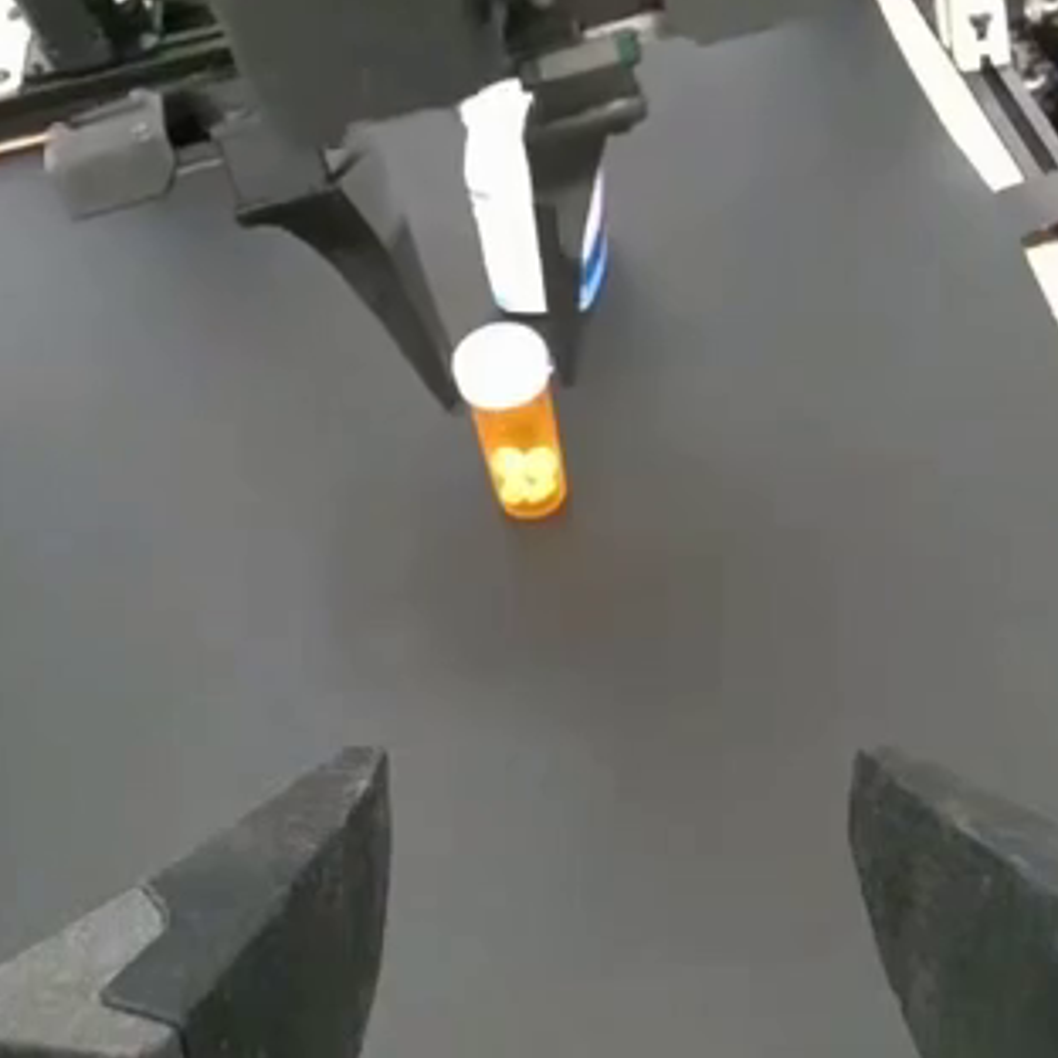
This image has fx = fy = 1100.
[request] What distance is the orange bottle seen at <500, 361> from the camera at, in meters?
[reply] 0.301 m
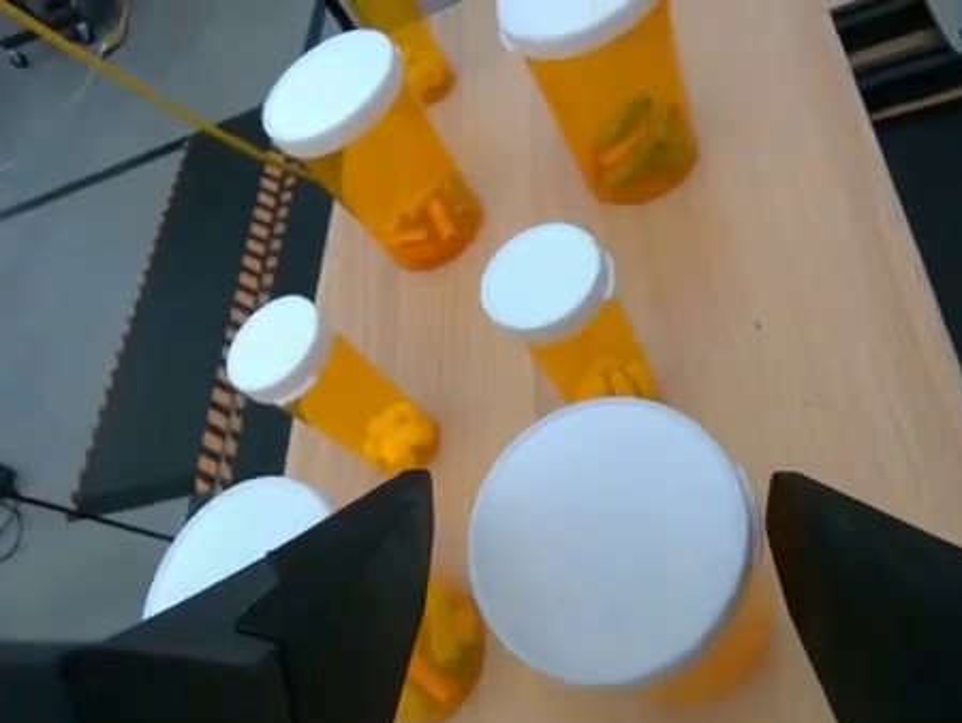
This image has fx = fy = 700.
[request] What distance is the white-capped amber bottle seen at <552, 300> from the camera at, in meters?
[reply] 0.137 m
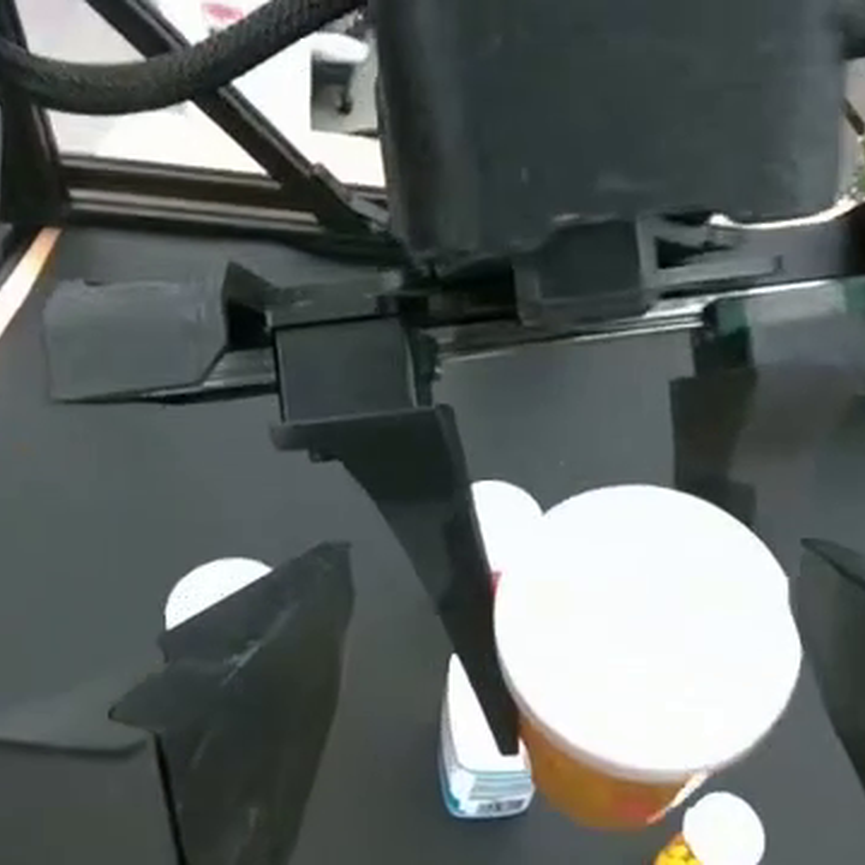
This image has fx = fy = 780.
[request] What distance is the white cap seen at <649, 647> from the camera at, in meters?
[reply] 0.111 m
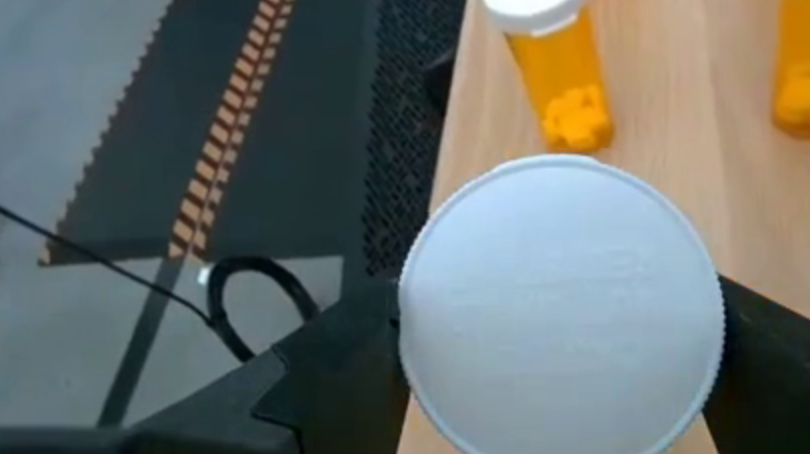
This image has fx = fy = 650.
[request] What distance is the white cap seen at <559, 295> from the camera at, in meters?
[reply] 0.092 m
